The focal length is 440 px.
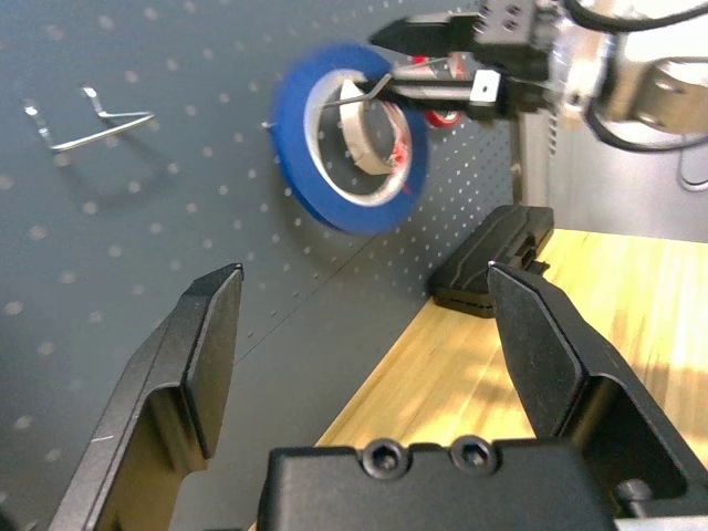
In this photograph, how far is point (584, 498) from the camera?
0.057 metres

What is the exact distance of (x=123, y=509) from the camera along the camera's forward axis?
0.215 ft

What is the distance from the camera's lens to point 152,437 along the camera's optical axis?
7.7 centimetres

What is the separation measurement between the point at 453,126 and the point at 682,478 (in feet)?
1.821

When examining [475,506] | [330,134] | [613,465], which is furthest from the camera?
[330,134]

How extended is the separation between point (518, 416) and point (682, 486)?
0.363 m

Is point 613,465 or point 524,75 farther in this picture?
point 524,75

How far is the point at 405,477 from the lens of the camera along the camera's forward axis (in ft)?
0.195

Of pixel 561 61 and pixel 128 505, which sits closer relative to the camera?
pixel 128 505

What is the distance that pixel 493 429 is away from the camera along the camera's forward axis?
0.391 meters

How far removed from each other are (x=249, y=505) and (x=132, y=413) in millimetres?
305

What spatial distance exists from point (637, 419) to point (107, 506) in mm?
85

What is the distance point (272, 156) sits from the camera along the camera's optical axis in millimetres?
320

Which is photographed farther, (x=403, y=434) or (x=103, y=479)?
(x=403, y=434)

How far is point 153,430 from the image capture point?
0.255 ft

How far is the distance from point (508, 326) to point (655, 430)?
5.0cm

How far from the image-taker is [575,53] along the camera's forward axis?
0.242 meters

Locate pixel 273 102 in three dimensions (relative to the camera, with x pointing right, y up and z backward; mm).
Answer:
(-58, 120, -316)

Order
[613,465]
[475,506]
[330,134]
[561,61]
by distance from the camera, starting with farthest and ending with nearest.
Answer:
[330,134], [561,61], [613,465], [475,506]

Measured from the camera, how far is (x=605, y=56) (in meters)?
0.240

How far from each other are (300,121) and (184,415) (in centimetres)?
22.8

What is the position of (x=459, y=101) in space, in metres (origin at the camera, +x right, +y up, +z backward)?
(0.069, 0.109, -0.284)

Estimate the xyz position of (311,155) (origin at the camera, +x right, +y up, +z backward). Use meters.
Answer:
(-0.027, 0.073, -0.283)
